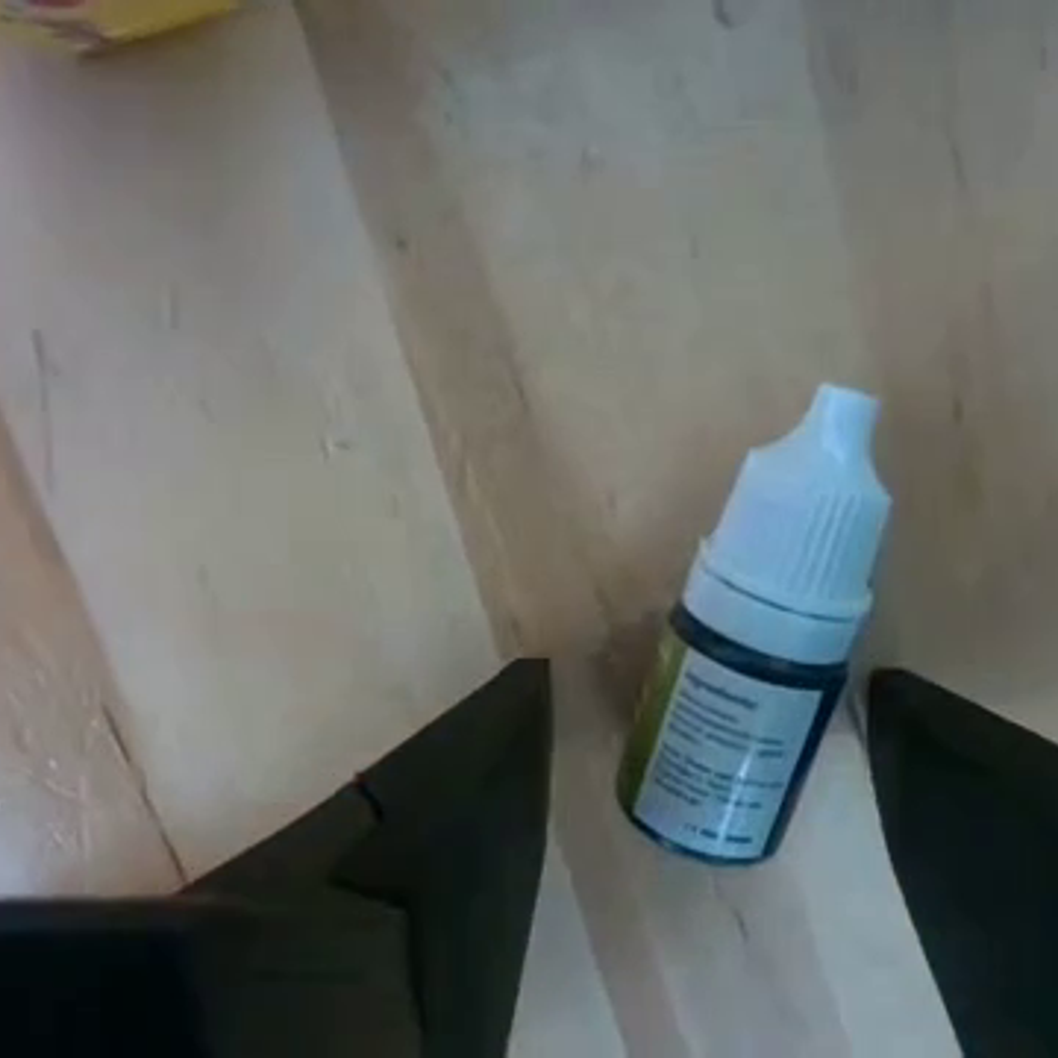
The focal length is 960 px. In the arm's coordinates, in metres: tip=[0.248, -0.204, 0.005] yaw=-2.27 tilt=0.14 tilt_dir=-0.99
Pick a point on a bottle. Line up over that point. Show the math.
Bottle: at (745, 686)
Where the gripper would land: (713, 705)
Offset right in the image ≈ 0.001 m
Offset up in the image ≈ 0.010 m
Image right, in the arm's axes = (cos(yaw), sin(yaw)) = (cos(-2.27), sin(-2.27)) = (-0.644, -0.765)
Image up, in the arm's axes = (-sin(yaw), cos(yaw)) = (0.765, -0.644)
Move = offset right · image right + offset up · image up = 0.001 · (-0.644, -0.765) + 0.010 · (0.765, -0.644) = (0.007, -0.007) m
Goal = tip + move = (0.248, -0.204) + (0.007, -0.007) = (0.255, -0.211) m
Length of the move = √(0.007² + (-0.007)²) = 0.010 m
Lined up before moving (within 0.02 m)? 0.010 < 0.02, so yes
